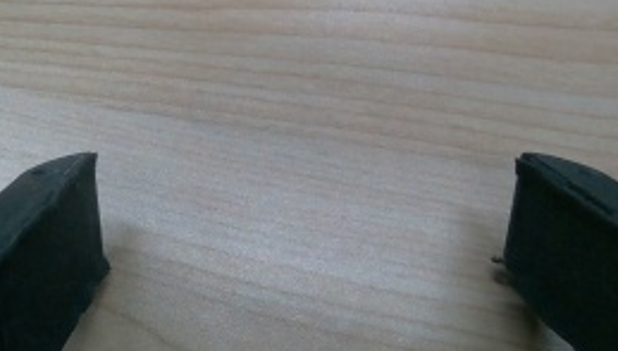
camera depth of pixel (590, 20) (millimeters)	139
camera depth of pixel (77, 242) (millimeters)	78
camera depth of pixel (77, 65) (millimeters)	122
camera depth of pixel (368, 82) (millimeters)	126
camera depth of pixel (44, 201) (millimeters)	69
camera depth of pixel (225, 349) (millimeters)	97
